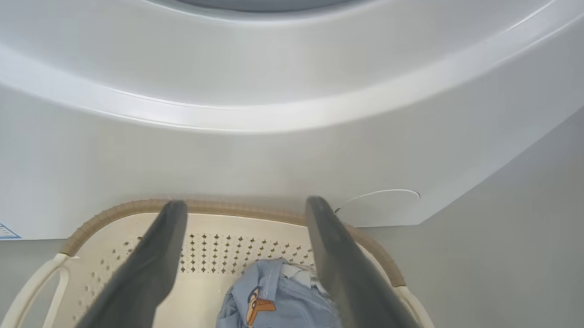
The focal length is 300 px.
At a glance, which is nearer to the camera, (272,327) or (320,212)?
(320,212)

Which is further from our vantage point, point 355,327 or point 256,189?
point 256,189

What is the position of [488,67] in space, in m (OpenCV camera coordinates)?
(0.127, -0.063, 0.208)

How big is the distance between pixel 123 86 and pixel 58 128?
0.05 meters

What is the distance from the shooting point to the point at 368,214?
39.6 centimetres

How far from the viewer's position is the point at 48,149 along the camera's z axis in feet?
0.62

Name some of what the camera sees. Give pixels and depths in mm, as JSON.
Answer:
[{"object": "garment", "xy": [272, 319], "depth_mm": 298}]

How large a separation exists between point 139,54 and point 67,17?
0.04m

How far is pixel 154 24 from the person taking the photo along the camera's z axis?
0.15 metres

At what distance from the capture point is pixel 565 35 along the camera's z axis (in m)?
0.19

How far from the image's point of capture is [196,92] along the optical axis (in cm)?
19.4

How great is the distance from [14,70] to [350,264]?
196 millimetres

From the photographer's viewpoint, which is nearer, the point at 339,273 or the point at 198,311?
the point at 339,273

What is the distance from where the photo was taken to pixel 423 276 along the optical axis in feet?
1.45

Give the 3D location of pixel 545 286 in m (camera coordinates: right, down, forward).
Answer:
(0.373, 0.181, 0.486)

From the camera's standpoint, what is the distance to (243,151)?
9.16 inches

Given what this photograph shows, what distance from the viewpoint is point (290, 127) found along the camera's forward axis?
223 millimetres

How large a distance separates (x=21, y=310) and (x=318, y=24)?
262 mm
